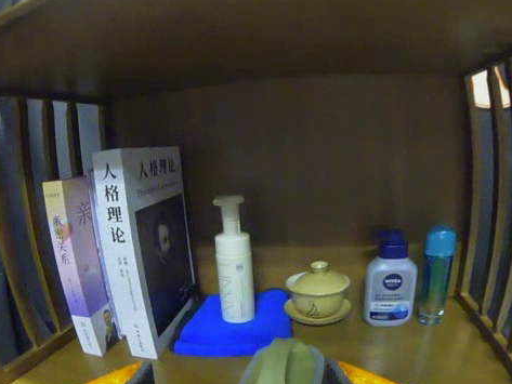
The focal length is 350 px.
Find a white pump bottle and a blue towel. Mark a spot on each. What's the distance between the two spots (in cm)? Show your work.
White pump bottle: at (233, 242), depth ~ 41.5 cm
Blue towel: at (209, 336), depth ~ 38.2 cm
Difference in the image plane ~ 12.4 cm
Depth difference = 41.5 - 38.2 = 3.3 cm
Distance = sqrt(difference in the image plane**2 + depth difference**2) = sqrt(12.4**2 + 3.3**2) = 12.8 cm
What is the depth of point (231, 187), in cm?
50.1
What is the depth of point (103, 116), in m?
0.488
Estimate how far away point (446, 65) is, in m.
0.331
